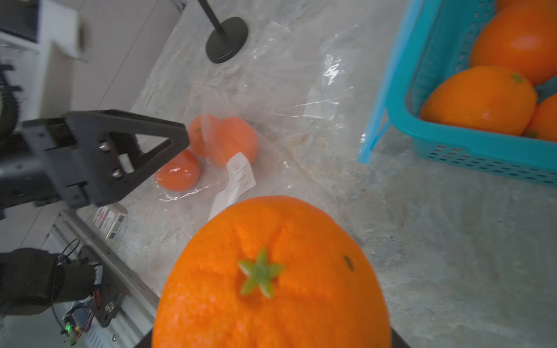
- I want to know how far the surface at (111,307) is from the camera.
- 35.8cm
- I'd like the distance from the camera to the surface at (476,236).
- 20.0cm
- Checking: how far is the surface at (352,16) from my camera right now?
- 35.2cm
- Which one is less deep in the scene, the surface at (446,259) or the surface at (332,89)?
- the surface at (446,259)
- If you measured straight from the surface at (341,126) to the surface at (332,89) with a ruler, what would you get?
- 6.8cm
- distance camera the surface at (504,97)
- 16.2cm
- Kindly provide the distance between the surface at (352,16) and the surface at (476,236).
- 37.0cm
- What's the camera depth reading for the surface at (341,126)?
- 29.5cm
